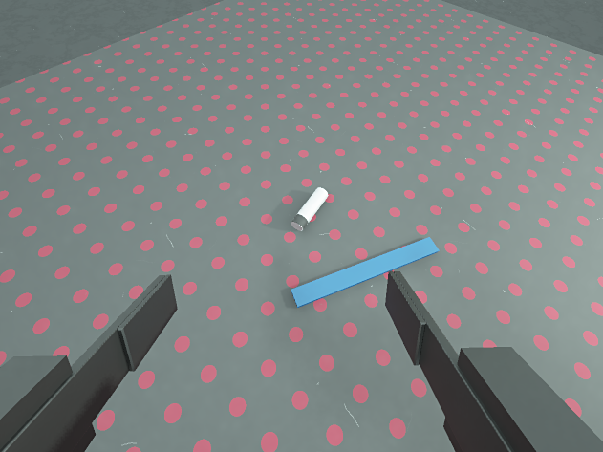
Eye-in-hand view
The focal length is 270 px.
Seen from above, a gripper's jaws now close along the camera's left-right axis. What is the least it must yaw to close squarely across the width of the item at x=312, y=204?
Approx. 30°.
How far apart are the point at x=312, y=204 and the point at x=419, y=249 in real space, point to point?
Approx. 11.3 centimetres.
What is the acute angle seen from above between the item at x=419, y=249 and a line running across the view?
Approx. 21°.
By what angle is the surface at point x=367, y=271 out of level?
Approx. 1°.
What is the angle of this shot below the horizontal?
Approx. 60°.
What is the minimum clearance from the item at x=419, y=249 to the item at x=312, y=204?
Approx. 5.1 centimetres.
